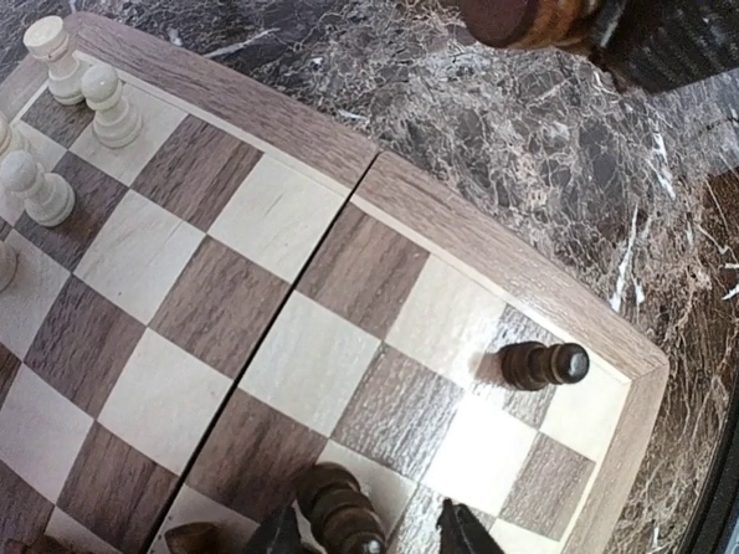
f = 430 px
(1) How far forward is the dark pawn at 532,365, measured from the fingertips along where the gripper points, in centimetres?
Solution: About 3.4 centimetres.
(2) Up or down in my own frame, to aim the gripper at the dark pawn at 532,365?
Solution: Move up.
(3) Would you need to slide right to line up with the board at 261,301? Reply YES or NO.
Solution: NO
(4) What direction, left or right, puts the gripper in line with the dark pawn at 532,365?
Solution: Right for the dark pawn at 532,365.
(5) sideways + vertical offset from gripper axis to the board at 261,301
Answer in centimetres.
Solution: You'd move 2.9 centimetres left and 4.0 centimetres up.
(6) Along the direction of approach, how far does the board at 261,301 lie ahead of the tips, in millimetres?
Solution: The board at 261,301: 41 millimetres.
